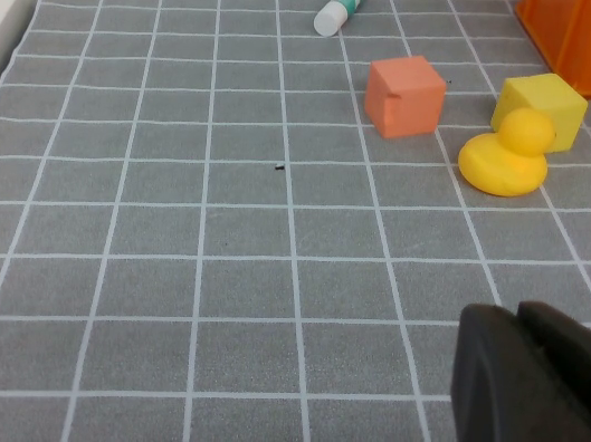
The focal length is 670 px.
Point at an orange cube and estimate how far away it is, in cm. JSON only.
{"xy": [403, 89], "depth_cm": 40.8}
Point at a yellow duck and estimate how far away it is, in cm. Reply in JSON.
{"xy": [503, 162], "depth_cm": 38.2}
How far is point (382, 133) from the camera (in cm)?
43.0
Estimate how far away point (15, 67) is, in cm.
48.6
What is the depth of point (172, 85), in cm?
47.3
